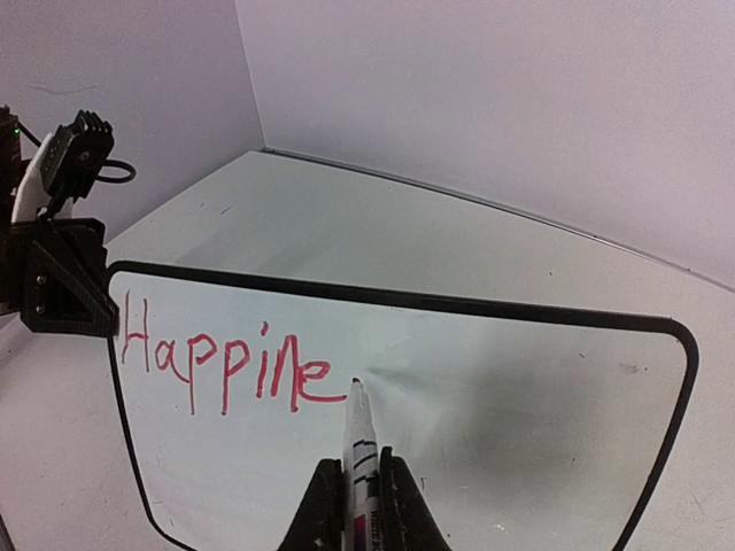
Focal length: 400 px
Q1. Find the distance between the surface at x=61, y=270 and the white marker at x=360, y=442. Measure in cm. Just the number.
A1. 20.0

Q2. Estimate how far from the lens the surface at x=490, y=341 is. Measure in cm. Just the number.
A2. 13.8

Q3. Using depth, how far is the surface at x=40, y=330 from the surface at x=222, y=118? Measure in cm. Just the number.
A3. 64.0

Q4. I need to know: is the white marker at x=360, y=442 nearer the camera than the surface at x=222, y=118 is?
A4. yes

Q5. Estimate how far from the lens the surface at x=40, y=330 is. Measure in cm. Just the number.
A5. 19.5

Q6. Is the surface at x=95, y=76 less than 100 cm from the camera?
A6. yes

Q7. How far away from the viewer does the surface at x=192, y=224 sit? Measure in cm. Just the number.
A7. 59.8

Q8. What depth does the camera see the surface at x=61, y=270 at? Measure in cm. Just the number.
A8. 18.7

